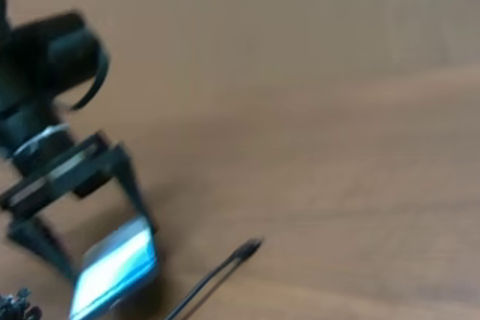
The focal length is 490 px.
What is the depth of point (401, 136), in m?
0.495
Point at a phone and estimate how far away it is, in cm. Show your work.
Position in the image: (120, 262)
Edges: (73, 297), (153, 241)
Size in the image = sqrt((153 - 73)**2 + (297 - 241)**2) = 98 px
Physical size ~ 7.4 cm
Depth = focal length * physical size / size in the image = 490 * 7.4 / 98 = 37.0 cm
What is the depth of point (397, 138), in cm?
49.4
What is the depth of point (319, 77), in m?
0.706
